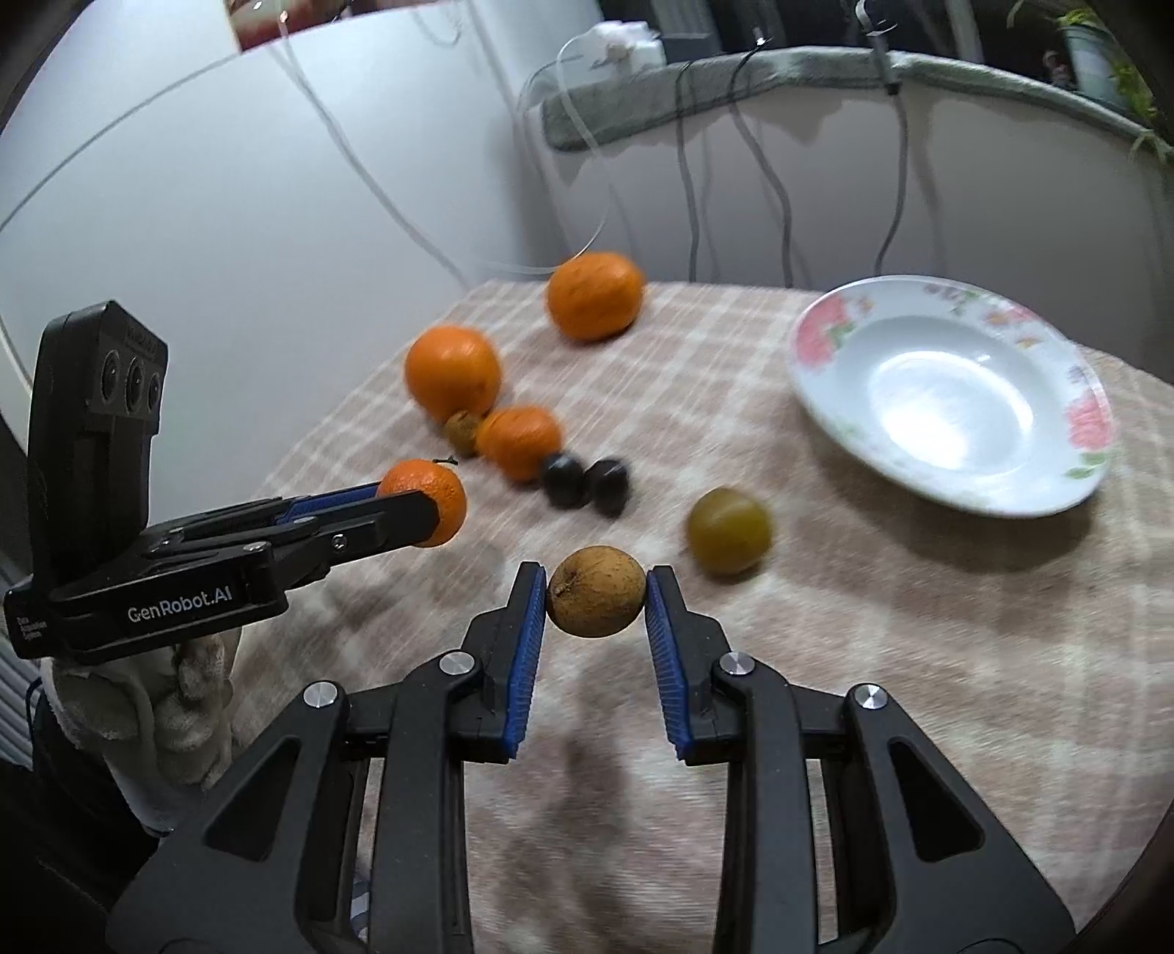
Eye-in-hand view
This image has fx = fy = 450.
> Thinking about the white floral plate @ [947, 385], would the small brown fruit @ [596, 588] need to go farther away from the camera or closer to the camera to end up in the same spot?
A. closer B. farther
B
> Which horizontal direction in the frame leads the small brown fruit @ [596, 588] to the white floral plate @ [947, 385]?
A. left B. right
B
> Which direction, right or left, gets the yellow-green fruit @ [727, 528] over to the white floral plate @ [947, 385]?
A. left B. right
B
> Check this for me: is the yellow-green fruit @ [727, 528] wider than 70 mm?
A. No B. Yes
A
